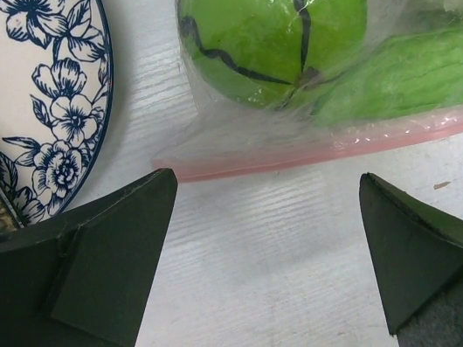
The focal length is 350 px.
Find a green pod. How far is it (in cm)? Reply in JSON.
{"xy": [428, 67], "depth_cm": 16.8}
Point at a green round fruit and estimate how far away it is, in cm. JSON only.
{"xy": [262, 10], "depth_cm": 11.9}
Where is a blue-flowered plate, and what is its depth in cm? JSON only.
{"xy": [44, 76], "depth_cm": 17.2}
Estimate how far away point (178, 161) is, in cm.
19.9
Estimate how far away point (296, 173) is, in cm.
21.4
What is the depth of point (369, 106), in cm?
17.1
